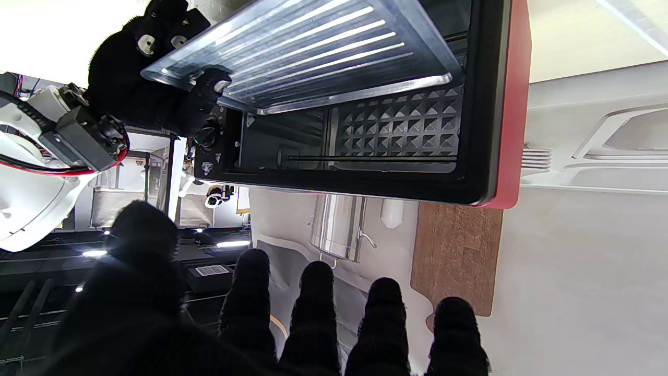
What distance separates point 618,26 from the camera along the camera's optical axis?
0.910 ft

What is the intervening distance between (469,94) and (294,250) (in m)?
0.833

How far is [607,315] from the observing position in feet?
1.197

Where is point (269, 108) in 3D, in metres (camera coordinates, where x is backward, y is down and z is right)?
(-0.324, -0.097, -0.057)

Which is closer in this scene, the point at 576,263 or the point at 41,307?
the point at 576,263

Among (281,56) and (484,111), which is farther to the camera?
(281,56)

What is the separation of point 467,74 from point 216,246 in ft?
15.309

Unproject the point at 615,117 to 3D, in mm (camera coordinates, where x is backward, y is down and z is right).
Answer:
(-359, -98, 380)

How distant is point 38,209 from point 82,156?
0.091 metres

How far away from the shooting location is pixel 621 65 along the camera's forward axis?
0.344m

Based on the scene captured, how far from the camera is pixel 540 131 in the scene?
0.420 m

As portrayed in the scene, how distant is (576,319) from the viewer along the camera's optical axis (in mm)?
387

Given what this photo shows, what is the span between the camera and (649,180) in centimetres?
34.0

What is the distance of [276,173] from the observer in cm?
27.4

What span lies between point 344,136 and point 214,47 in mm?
242

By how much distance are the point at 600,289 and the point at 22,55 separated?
1017 millimetres

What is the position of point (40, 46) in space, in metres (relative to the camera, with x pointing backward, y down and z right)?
(-0.479, -0.254, -0.481)

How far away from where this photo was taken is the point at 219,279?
157.73 inches

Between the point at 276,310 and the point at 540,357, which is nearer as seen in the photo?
the point at 540,357

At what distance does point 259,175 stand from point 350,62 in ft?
0.462

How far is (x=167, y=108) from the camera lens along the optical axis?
0.261 meters

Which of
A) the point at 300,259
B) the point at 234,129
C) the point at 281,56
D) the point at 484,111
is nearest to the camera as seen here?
the point at 484,111

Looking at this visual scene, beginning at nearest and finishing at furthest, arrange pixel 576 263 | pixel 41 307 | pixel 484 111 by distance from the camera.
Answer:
pixel 484 111, pixel 576 263, pixel 41 307
